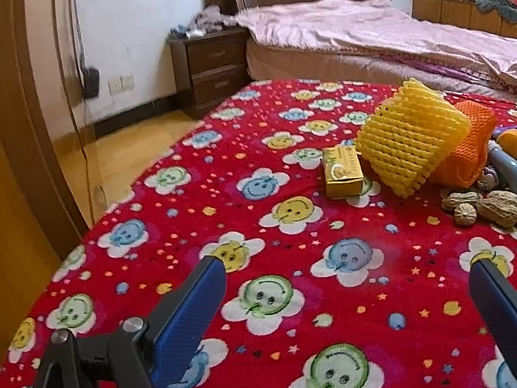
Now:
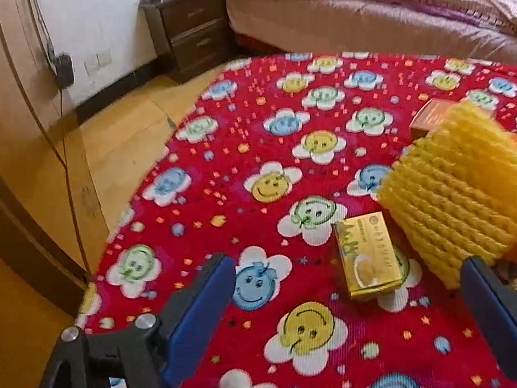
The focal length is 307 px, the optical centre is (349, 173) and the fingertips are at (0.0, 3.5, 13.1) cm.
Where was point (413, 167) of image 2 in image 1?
[376, 120]
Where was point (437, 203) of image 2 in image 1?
[391, 137]
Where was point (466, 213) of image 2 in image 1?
[408, 139]
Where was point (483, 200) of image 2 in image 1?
[419, 131]
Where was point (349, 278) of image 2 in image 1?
[327, 175]
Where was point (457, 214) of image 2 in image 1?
[402, 141]
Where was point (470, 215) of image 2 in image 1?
[410, 140]
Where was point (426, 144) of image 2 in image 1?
[386, 106]
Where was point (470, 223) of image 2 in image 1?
[410, 144]
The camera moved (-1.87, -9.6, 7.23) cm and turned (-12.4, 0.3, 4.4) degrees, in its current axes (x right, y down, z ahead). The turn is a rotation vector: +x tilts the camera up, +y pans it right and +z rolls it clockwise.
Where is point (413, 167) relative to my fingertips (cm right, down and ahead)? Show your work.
Match in image 1: (376, 120)
Lens distortion: small
Corrected for the turn = (376, 120) rotated by (12.4, -0.3, -4.4) degrees = (369, 46)
Parallax in y = 46 - 167 = -121 px
Pixels from centre = 46 - 173 = -127 px
Depth = (focal length * move down - pixels from centre * move ahead) / parallax = (307 * (-9.6) - (-127) * 7.23) / (-121) = (-2947.2 - (-918.21)) / (-121) = -2028.99 / (-121) = 16.8 cm
Right of the camera = (x - centre x) * depth / focal length = (413 - 349) * 16.8 / 307 = 3.5 cm
Down from the camera = (y - centre y) * depth / focal length = (167 - 173) * 16.8 / 307 = -0.3 cm
Offset = (right, down, depth) - fingertips = (3.5, -0.3, 16.8) - (0.0, 3.5, 13.1) = (3.5, -3.8, 3.7) cm
If I closed now, would that point be between the fingertips? no
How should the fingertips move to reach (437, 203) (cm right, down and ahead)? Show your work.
Match in image 1: (391, 137)
Lens distortion: small
Corrected for the turn = (391, 137) rotated by (12.4, -0.3, -4.4) degrees = (386, 64)
Parallax in y = 64 - 203 = -139 px
Pixels from centre = 64 - 173 = -109 px
Depth = (focal length * move down - pixels from centre * move ahead) / parallax = (307 * (-9.6) - (-109) * 7.23) / (-139) = (-2947.2 - (-788.07)) / (-139) = -2159.13 / (-139) = 15.5 cm
Right of the camera: about 4.6 cm
Down from the camera: about 1.6 cm
Offset = (right, down, depth) - fingertips = (4.6, 1.6, 15.5) - (0.0, 3.5, 13.1) = (4.6, -1.9, 2.4) cm
If I closed now, would that point be between the fingertips? no
